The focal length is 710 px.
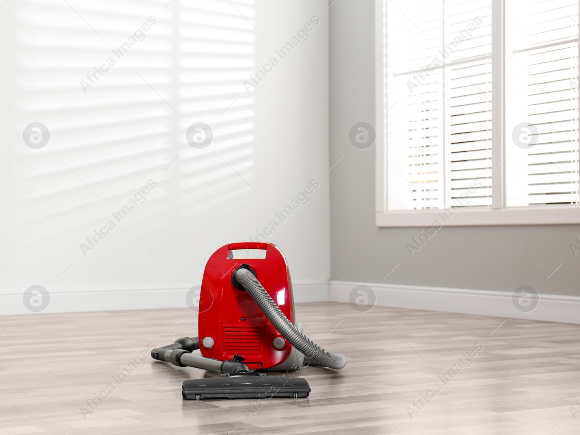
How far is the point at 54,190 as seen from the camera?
4136 mm

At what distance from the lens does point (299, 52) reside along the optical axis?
503 centimetres

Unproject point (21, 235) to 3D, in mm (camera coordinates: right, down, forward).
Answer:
(-1540, 105, 4036)

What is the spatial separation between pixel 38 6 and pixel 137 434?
337cm

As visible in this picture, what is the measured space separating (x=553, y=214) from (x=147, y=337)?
7.02 ft

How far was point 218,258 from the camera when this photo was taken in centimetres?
219

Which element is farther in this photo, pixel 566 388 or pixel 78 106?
pixel 78 106

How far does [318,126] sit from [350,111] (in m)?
0.28

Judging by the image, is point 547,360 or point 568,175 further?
point 568,175

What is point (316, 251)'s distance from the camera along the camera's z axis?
509cm

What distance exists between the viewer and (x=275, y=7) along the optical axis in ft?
16.1

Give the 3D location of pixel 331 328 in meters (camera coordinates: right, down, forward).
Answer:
(0.20, 0.53, 3.41)

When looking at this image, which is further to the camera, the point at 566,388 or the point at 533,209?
the point at 533,209

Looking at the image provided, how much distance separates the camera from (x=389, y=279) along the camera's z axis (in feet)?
15.3

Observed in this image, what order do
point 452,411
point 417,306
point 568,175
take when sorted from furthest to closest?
1. point 417,306
2. point 568,175
3. point 452,411

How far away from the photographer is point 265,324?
2081 millimetres

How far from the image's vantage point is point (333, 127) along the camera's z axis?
5.14 metres

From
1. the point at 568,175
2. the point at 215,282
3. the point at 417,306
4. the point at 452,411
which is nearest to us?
the point at 452,411

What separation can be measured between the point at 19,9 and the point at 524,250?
3165 mm

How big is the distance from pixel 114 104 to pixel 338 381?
2.85 metres

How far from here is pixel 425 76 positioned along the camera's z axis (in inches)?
179

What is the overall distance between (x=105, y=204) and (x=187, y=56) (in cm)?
112

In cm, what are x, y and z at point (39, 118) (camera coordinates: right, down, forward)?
(-146, -58, 412)
